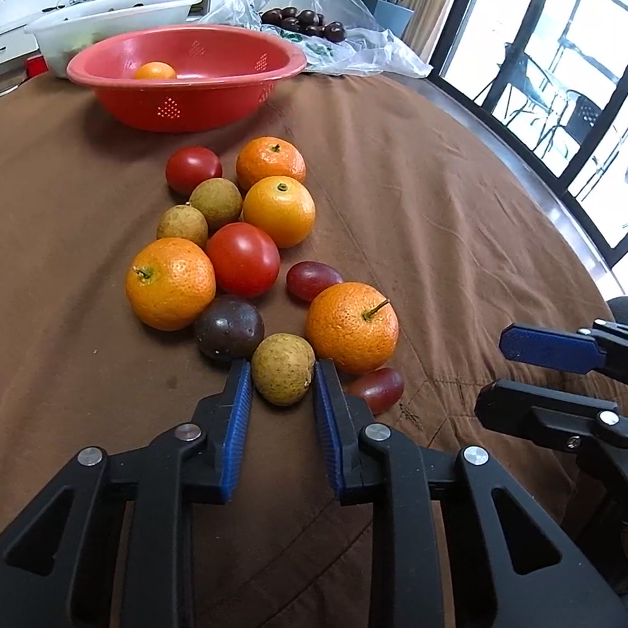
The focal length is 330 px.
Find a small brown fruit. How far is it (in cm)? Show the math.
Pixel: (283, 375)
Edge pixels: (275, 405), (287, 333)
Size in the image = √((287 − 275)² + (405 − 333)²) = 73 px
Real size ≈ 2.7 cm
Distance from the camera = focal length × real size / size in the image = 330 × 2.7 / 73 = 12.2 cm
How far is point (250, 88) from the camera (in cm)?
18.8
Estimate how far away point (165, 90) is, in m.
0.156
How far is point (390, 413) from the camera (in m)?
0.131
